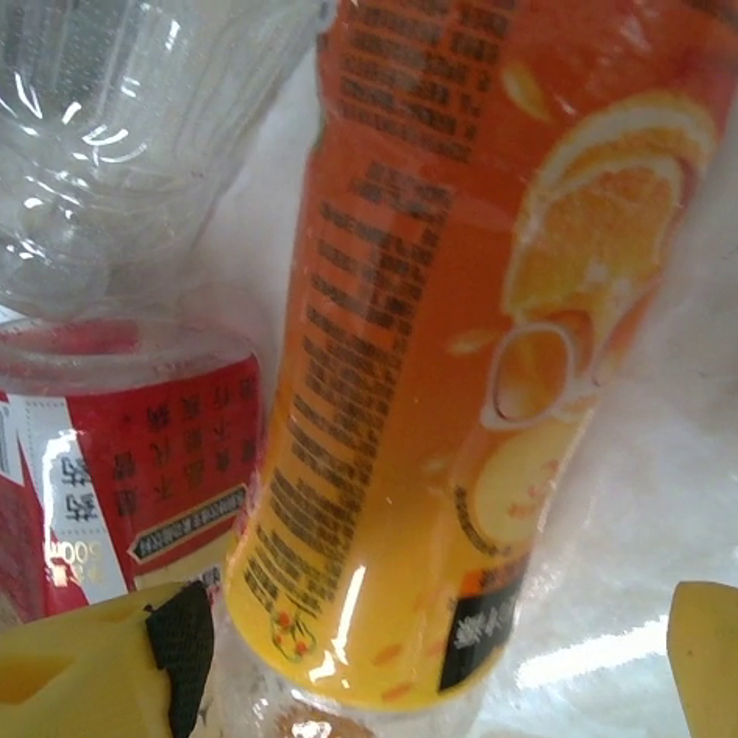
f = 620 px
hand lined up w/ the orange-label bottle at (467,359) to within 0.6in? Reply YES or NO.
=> NO
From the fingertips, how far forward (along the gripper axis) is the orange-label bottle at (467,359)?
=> 0.007m
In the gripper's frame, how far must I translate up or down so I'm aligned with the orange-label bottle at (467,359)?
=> up 0.039m
